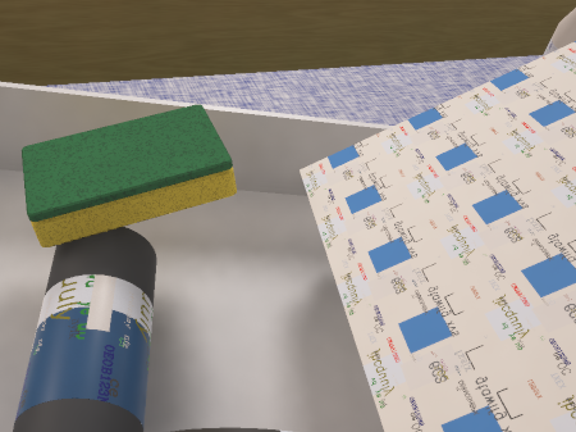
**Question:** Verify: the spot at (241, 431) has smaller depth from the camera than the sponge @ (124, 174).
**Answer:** Yes

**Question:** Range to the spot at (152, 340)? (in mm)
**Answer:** ~399 mm

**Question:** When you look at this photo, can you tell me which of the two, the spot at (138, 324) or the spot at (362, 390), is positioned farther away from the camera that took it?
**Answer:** The spot at (362, 390)

